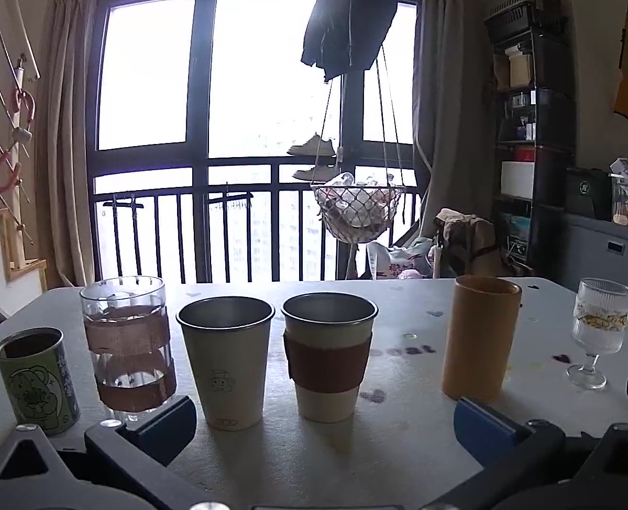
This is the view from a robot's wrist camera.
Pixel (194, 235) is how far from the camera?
208.2 cm
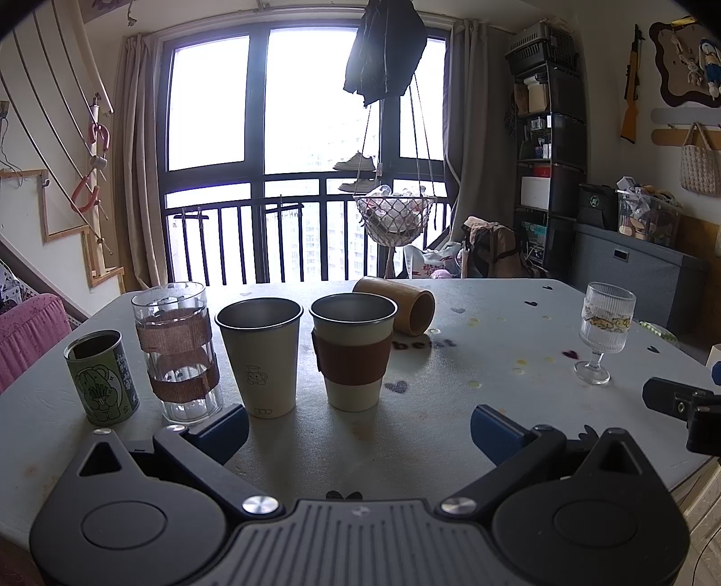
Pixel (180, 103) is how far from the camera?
158.7 cm
